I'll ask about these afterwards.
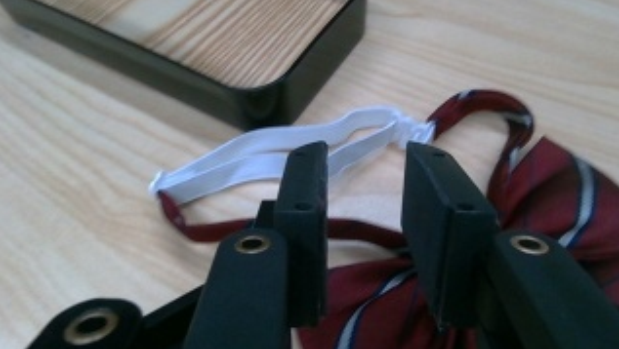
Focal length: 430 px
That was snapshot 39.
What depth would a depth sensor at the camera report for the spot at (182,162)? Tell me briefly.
I'd say 18.6 centimetres.
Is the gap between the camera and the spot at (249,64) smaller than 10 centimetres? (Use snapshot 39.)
no
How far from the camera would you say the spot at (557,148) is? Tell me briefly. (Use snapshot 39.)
It's 15.9 centimetres away.
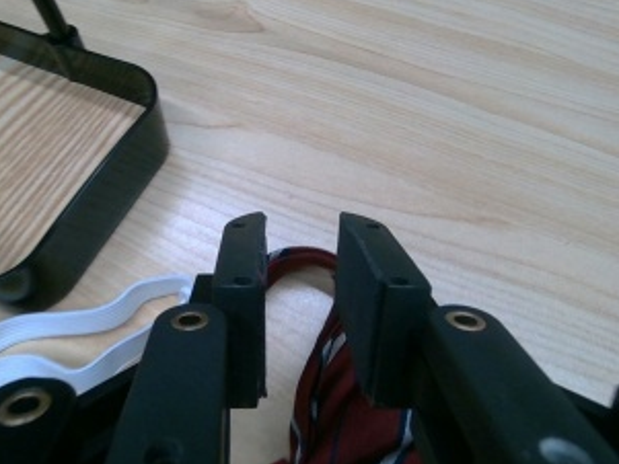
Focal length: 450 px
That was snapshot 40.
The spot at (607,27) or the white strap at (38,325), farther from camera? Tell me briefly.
The spot at (607,27) lies farther out.
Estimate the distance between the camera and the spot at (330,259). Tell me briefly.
Depth: 15.1 centimetres.
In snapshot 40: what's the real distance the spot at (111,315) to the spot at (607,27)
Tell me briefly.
26.6 centimetres
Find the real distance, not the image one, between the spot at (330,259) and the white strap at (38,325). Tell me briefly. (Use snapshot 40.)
About 9.9 centimetres.
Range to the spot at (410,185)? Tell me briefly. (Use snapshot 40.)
It's about 18.2 centimetres away.
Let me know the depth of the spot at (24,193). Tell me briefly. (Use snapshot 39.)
18.6 centimetres, roughly.
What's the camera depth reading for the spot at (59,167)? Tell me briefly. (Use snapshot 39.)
Maybe 19.2 centimetres.
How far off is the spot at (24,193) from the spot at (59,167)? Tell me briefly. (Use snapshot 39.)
About 1.7 centimetres apart.
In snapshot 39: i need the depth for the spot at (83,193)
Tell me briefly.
18.3 centimetres.
